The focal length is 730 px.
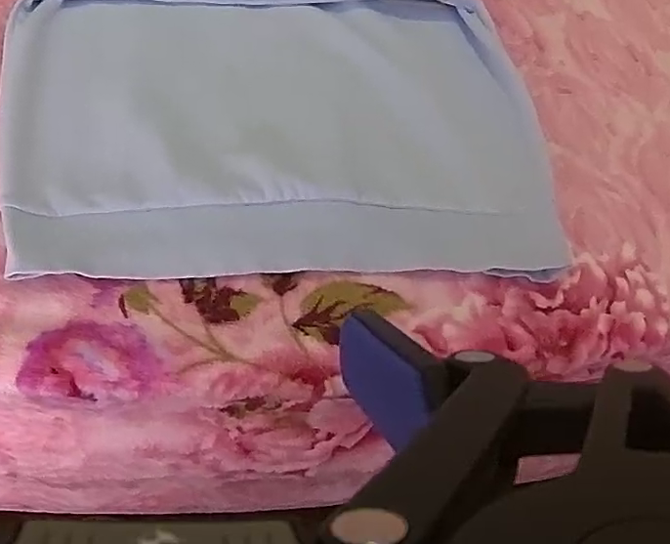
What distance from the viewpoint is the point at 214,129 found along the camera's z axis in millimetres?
548

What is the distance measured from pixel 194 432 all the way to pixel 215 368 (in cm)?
7.1

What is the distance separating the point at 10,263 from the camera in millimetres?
455

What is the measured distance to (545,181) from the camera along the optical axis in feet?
1.958

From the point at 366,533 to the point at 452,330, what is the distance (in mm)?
468

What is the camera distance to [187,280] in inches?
19.50

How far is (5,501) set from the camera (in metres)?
0.529

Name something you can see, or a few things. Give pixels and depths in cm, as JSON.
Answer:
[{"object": "light blue sweatshirt", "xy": [260, 88], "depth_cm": 57.8}]

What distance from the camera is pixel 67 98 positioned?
0.529m

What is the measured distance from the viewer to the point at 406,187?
0.565 meters

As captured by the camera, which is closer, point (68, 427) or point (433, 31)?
point (68, 427)

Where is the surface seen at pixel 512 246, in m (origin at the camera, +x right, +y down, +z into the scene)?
(0.138, -0.016, 0.559)

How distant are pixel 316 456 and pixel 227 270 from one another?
20.0 cm

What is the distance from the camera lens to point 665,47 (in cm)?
74.7

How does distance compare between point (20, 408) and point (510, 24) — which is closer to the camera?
point (20, 408)

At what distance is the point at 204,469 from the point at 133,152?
0.843ft

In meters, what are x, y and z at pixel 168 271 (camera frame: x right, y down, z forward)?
(-0.113, 0.000, 0.491)

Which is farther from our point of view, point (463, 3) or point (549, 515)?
point (463, 3)
